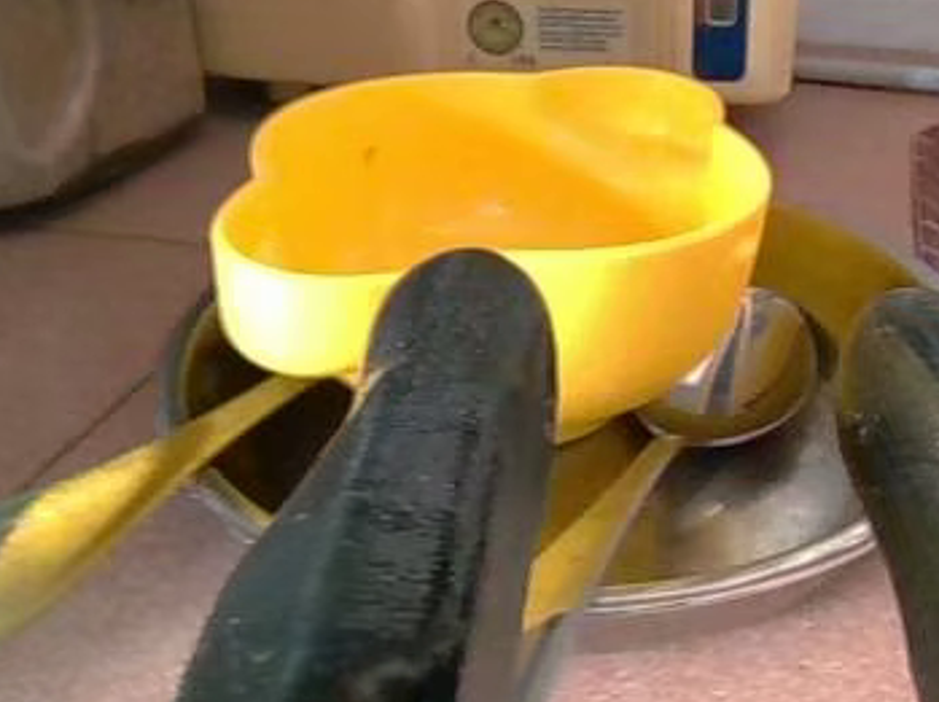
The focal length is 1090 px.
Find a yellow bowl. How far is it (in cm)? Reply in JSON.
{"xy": [606, 176], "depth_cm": 25.8}
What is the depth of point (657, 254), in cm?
18.7
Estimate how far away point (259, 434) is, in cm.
18.8
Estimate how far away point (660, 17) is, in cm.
35.5
